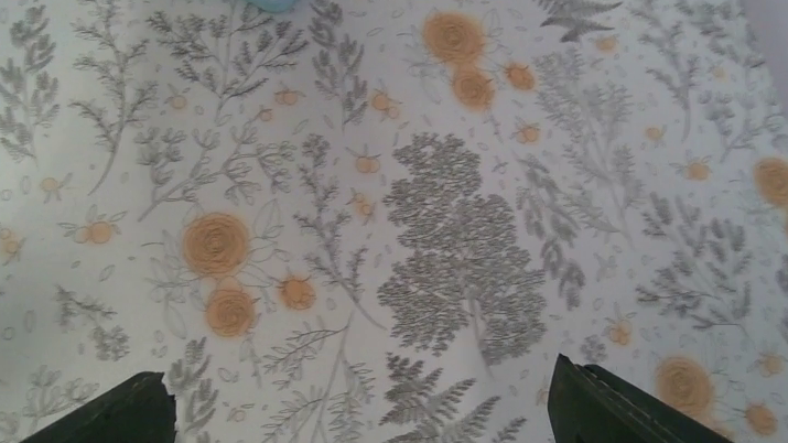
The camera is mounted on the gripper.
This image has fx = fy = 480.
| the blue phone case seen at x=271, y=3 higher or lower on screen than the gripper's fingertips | higher |
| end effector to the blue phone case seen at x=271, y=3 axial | 28 centimeters |
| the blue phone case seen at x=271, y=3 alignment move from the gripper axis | left by 7 centimeters and up by 7 centimeters |
